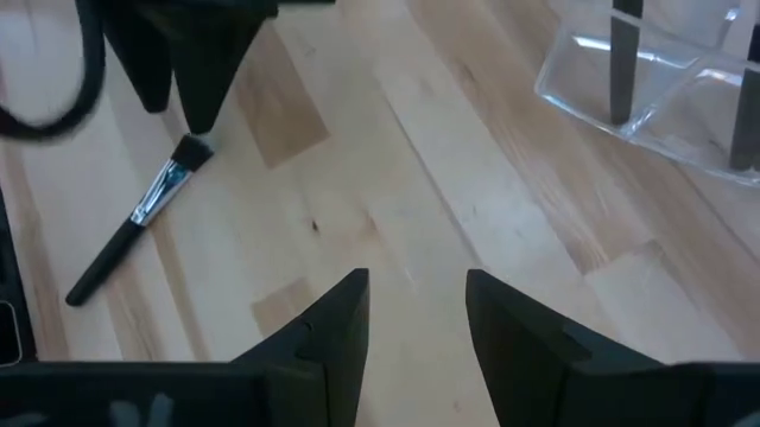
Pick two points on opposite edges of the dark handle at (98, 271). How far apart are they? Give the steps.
Real size ≈ 6.5 cm
Opposite edges: (73, 305), (136, 224)
Size in the image = √((136 - 73)² + (305 - 224)²) = 103 px
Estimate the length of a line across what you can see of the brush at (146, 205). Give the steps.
Real size ≈ 13.5 cm
Opposite edges: (66, 301), (201, 141)
Size in the image = √((201 - 66)² + (301 - 141)²) = 209 px
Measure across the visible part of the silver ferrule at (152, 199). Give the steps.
Real size ≈ 4.8 cm
Opposite edges: (134, 222), (181, 166)
Size in the image = √((181 - 134)² + (222 - 166)²) = 73 px
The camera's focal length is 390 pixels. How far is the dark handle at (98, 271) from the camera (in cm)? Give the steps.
Distance = focal length · real size / size in the image = 390 · 6.5 / 103 = 24.6 cm
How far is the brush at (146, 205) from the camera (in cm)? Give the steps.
Distance = focal length · real size / size in the image = 390 · 13.5 / 209 = 25.2 cm
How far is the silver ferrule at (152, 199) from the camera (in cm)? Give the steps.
Distance = focal length · real size / size in the image = 390 · 4.8 / 73 = 25.6 cm
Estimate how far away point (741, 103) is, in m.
0.18
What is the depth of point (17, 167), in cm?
28.2
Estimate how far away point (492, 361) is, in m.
0.09
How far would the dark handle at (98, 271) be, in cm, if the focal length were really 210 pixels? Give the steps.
Distance = focal length · real size / size in the image = 210 · 6.5 / 103 = 13.3 cm
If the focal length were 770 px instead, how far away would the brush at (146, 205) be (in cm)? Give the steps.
Distance = focal length · real size / size in the image = 770 · 13.5 / 209 = 49.7 cm
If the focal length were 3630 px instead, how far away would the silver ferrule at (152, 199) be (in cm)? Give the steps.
Distance = focal length · real size / size in the image = 3630 · 4.8 / 73 = 238.7 cm
